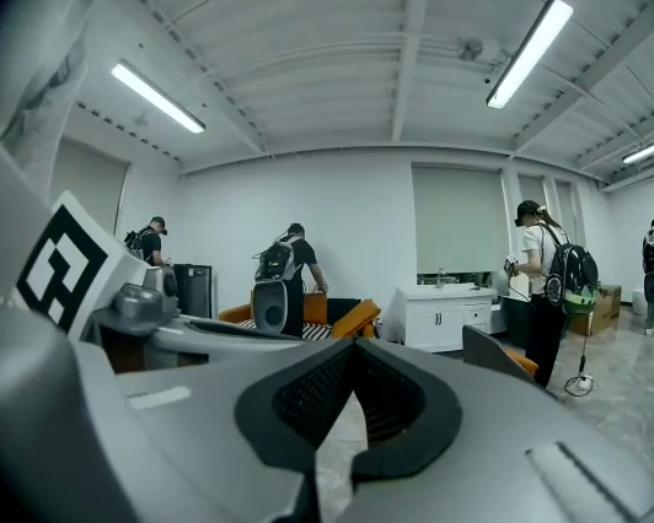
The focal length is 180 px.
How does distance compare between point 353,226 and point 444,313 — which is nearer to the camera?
point 444,313

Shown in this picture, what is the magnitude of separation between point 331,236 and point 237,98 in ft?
6.484

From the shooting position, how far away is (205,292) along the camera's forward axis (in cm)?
260.2

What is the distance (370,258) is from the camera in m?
2.244

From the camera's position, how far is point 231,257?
2.677 m

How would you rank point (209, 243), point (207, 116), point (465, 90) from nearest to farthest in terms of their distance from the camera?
point (465, 90), point (207, 116), point (209, 243)

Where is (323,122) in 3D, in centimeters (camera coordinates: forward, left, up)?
(198.7, 9.0, 174.3)

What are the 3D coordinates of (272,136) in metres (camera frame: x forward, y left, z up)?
(2.299, 0.826, 1.737)

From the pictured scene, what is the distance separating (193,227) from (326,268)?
2396mm

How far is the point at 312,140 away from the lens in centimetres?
225.9

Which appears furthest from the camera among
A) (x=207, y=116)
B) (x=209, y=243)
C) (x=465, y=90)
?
(x=209, y=243)

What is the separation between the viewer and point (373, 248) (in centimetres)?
223.7

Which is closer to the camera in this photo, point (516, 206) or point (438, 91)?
point (438, 91)

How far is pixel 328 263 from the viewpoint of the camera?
2.362 m

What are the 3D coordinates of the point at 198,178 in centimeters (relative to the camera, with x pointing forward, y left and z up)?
(287.1, 233.6, 141.4)

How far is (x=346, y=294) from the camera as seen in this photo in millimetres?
2315

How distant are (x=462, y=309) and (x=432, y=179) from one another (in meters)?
1.753

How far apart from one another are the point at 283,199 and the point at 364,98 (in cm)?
162.6

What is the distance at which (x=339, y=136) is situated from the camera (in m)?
2.174

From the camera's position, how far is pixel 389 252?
2.193m

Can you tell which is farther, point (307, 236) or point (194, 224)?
point (194, 224)

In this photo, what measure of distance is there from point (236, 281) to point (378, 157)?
2.662 metres

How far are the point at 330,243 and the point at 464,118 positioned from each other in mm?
2344
